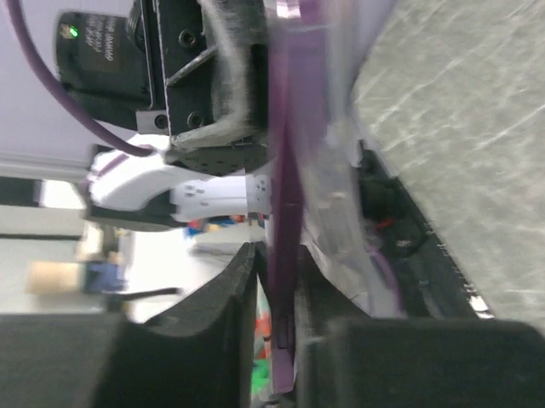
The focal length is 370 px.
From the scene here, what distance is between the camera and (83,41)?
0.202m

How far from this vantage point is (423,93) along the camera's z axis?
1.793 ft

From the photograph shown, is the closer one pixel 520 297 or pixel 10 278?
pixel 520 297

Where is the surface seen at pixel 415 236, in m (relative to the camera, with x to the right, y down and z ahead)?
(0.211, 0.048, 0.534)

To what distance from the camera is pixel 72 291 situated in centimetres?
274.9

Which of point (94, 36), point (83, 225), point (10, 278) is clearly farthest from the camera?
point (83, 225)

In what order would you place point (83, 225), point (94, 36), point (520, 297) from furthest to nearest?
1. point (83, 225)
2. point (520, 297)
3. point (94, 36)

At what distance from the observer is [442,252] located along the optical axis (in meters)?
0.493

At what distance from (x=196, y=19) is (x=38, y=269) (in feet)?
10.125

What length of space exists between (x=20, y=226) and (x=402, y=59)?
3288 millimetres

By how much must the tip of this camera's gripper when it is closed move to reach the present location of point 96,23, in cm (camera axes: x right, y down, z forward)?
(-9.9, -11.8, 5.7)

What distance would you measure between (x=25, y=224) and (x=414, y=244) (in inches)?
129.24

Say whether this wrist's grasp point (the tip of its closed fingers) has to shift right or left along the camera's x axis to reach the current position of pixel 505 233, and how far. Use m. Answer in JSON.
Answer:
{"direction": "right", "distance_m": 0.272}

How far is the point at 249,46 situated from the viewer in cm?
7.8

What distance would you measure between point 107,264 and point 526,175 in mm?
2925

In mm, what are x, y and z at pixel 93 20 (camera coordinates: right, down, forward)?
(-99, -101, 207)

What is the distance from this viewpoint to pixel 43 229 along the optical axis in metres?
3.083

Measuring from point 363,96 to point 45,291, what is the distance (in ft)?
9.221

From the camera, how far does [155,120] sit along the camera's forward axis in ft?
0.512

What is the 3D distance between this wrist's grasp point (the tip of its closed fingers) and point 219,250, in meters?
0.793

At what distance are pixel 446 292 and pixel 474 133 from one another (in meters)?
0.214

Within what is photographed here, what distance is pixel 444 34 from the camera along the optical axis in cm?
52.2

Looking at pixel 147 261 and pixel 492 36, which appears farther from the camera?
pixel 147 261

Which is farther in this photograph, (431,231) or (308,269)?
(431,231)

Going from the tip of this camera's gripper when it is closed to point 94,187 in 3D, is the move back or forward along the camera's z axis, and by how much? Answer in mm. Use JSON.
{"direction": "forward", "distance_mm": 282}

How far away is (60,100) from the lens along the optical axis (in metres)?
0.211

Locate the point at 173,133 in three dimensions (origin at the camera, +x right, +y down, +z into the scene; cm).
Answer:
(-3.7, -2.7, 14.0)
